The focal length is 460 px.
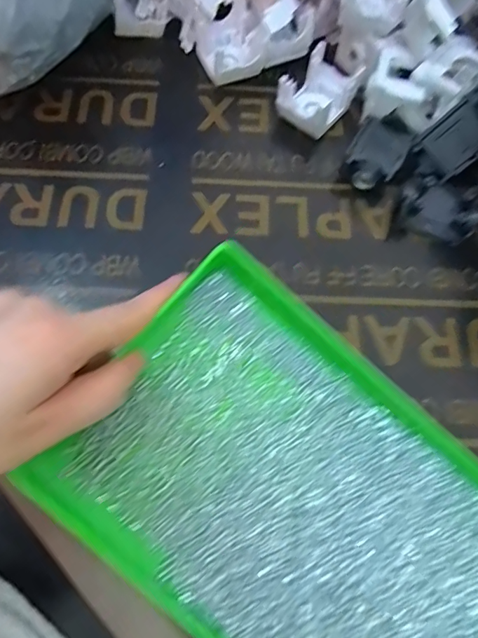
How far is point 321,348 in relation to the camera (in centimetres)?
26.1

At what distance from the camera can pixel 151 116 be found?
0.379m

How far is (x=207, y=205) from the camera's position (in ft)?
1.158

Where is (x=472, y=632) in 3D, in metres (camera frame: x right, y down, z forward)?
(0.122, 0.165, 0.242)

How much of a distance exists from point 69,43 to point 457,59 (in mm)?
290

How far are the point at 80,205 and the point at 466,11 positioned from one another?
323mm

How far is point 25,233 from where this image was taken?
337 millimetres

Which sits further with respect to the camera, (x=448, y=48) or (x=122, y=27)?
(x=122, y=27)

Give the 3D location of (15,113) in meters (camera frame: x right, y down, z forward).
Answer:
(-0.182, -0.168, 0.375)

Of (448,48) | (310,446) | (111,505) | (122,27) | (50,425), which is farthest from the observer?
(122,27)

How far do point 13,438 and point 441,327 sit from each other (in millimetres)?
278

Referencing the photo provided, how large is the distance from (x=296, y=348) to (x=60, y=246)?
0.627ft

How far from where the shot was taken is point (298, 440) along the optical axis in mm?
250

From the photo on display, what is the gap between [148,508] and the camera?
0.753 ft

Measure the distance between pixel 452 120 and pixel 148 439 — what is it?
1.012 feet

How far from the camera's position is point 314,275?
33.6 cm

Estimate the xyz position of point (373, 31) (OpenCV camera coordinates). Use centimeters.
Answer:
(10.6, -22.6, 36.2)

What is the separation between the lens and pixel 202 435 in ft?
0.790

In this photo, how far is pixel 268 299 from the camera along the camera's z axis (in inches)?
9.99

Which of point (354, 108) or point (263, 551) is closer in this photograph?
point (263, 551)

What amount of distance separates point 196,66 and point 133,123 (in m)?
0.080

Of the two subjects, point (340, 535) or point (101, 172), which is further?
point (101, 172)

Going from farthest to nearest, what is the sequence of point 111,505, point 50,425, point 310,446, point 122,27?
point 122,27 > point 310,446 > point 111,505 > point 50,425
